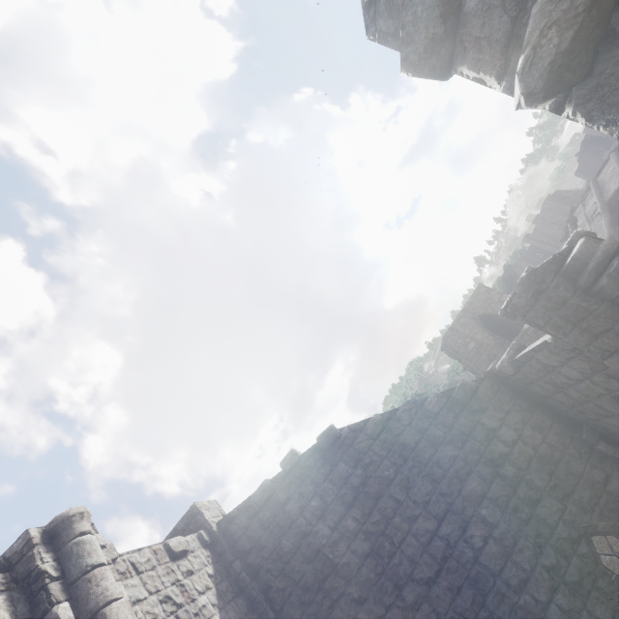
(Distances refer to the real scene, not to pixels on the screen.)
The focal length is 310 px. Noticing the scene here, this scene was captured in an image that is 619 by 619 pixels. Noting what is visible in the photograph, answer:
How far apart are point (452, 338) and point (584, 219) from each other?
15.0m

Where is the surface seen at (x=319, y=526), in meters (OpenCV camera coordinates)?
(0.28, 5.90, 8.41)

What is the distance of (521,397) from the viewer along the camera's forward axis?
877cm

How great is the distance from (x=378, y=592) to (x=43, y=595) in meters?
6.83

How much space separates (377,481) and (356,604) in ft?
8.92

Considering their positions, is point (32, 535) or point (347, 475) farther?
point (347, 475)

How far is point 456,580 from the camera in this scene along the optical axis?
23.7 feet

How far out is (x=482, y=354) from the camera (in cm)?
2544

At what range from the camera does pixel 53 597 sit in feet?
14.6

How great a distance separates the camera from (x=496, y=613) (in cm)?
682

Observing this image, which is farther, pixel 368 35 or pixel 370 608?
pixel 370 608

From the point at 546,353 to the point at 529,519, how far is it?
415 centimetres

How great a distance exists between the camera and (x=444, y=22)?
2305 mm

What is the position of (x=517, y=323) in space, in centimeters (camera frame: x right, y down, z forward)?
(1728, 116, 2566)

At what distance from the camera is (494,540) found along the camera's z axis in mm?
7395

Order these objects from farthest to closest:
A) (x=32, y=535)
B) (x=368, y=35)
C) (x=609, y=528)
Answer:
1. (x=609, y=528)
2. (x=32, y=535)
3. (x=368, y=35)

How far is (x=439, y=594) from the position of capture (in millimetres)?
7176

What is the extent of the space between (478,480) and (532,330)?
52.8ft

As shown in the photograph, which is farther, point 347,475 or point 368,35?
point 347,475

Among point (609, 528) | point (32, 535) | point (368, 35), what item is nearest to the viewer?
point (368, 35)

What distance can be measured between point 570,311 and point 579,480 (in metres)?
5.47

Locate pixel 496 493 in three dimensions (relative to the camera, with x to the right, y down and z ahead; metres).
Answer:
(4.73, 4.66, 7.82)

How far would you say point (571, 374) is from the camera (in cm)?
675
